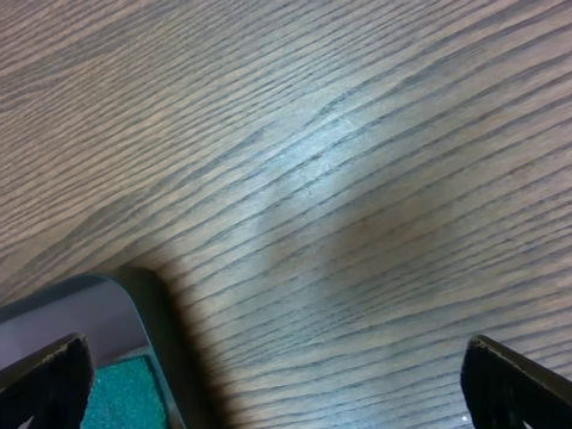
how far away is the point at (323, 261) from the camera in this shot It's about 21.0 cm away.
Estimate the camera's range to the point at (249, 379). Somewhere near 22.5 cm.
Quick check: how far is the point at (323, 261) from the point at (2, 136)? Around 21.1 cm.
I'd like to know the distance between the point at (249, 379) and the point at (63, 142). Around 17.9 cm, point to point.
Tell me the distance from the viewpoint to the point at (350, 310). Roughly 21.1 cm.
Please report the distance between the lens and the point at (57, 110). About 22.6 cm.
How far from the camera would you say the point at (169, 304) is? Roughly 22.6 cm from the viewpoint.
